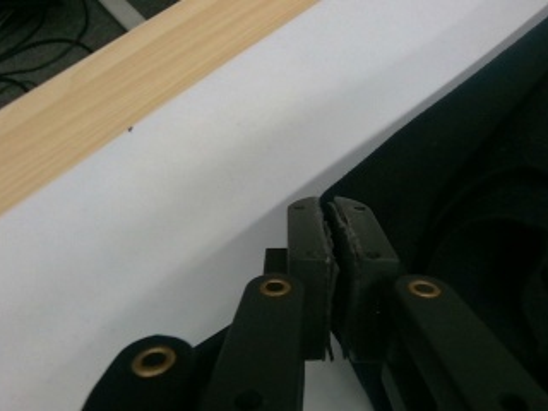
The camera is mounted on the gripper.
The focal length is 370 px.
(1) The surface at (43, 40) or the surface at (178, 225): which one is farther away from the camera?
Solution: The surface at (43, 40).
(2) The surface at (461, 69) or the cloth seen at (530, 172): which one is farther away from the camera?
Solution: The surface at (461, 69).
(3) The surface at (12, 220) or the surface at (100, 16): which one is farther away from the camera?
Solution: The surface at (100, 16).
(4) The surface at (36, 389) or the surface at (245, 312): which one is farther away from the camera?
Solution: The surface at (36, 389).
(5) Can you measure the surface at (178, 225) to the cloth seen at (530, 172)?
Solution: About 17.5 cm.
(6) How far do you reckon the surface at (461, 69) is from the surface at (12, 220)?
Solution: About 26.6 cm.
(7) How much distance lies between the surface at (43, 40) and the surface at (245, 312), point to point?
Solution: About 154.2 cm.
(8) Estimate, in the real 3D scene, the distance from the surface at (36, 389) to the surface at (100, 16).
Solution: About 141.6 cm.
